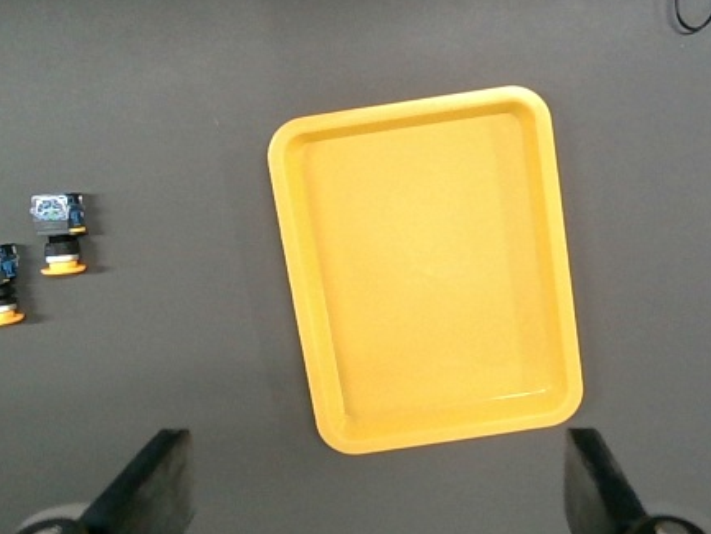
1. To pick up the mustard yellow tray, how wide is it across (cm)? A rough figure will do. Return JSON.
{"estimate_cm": 26}
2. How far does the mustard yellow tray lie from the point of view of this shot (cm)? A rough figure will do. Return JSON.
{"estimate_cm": 62}
